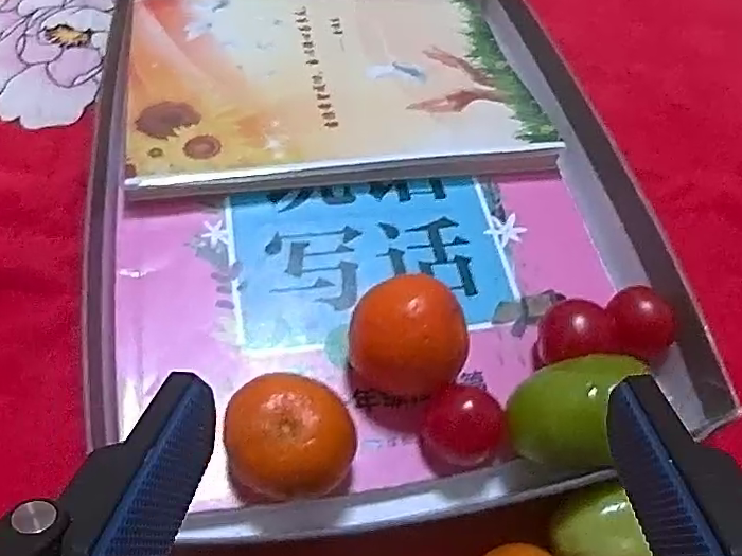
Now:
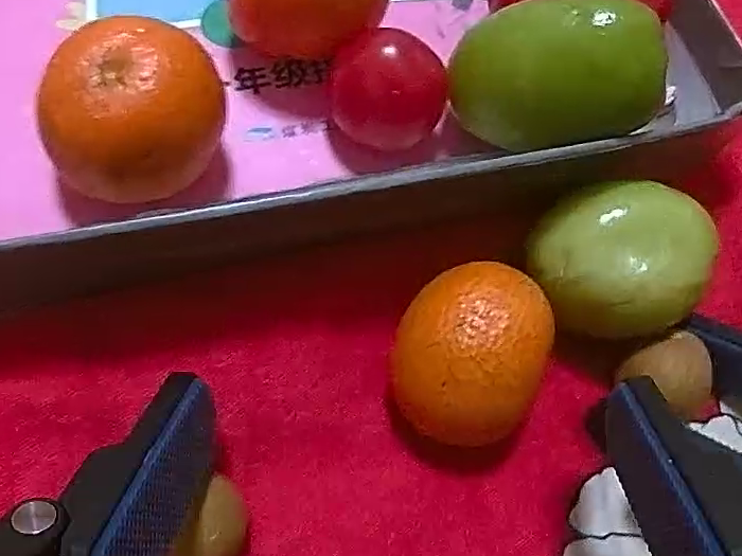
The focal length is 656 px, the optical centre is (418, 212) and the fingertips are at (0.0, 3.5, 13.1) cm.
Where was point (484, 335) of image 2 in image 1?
out of view
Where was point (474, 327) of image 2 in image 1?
out of view
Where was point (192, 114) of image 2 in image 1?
[338, 454]
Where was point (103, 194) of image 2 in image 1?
[273, 497]
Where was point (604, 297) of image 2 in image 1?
out of view
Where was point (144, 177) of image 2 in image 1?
[305, 491]
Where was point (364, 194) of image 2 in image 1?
[447, 517]
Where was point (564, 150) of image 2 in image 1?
[578, 481]
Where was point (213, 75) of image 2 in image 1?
[348, 421]
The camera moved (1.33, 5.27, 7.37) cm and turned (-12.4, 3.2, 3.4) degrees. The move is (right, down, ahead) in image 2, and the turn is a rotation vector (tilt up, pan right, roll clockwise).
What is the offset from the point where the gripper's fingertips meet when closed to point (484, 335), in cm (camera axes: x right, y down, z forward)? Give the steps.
Same point in image 1: out of view, so can't triangulate
Depth by eye: about 12.6 cm
Right of the camera = (x - centre x) * depth / focal length = (484 - 418) * 12.6 / 656 = 1.3 cm
Down from the camera = (y - centre y) * depth / focal length = (335 - 212) * 12.6 / 656 = 2.4 cm
Offset = (right, down, depth) - fingertips = (1.3, 2.4, 12.6) - (0.0, 3.5, 13.1) = (1.3, -1.1, -0.5) cm
Would closing now pinch that exact spot? maybe
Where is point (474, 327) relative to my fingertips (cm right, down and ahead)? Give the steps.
Same point in image 1: out of view, so can't triangulate
Depth by eye: about 12.6 cm
Right of the camera = (x - centre x) * depth / focal length = (474 - 418) * 12.6 / 656 = 1.1 cm
Down from the camera = (y - centre y) * depth / focal length = (327 - 212) * 12.6 / 656 = 2.2 cm
Offset = (right, down, depth) - fingertips = (1.1, 2.2, 12.6) - (0.0, 3.5, 13.1) = (1.1, -1.3, -0.5) cm
Would closing now pinch that exact spot? maybe
